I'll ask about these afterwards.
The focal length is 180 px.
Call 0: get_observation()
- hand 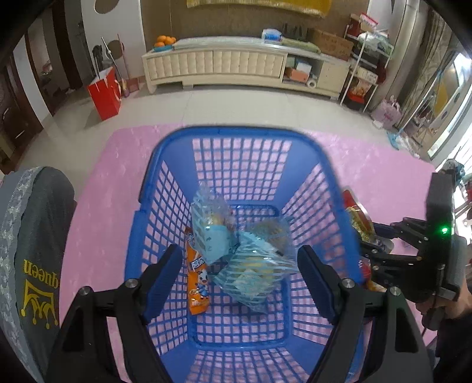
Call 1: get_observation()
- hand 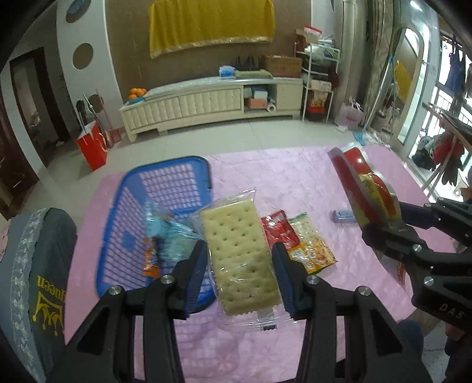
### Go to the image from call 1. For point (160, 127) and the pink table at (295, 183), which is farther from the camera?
point (160, 127)

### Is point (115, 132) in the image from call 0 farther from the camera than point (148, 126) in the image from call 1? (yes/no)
no

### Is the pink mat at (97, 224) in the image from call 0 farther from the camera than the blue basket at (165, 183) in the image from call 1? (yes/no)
no

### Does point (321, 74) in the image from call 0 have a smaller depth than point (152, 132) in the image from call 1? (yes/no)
yes

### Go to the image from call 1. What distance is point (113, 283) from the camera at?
18.9 cm

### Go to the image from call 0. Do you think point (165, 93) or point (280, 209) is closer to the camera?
point (280, 209)

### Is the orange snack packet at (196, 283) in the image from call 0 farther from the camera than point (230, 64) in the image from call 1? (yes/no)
no

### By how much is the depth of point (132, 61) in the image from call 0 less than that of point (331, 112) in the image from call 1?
40.0 cm

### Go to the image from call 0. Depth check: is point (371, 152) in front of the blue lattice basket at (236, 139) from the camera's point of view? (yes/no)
no

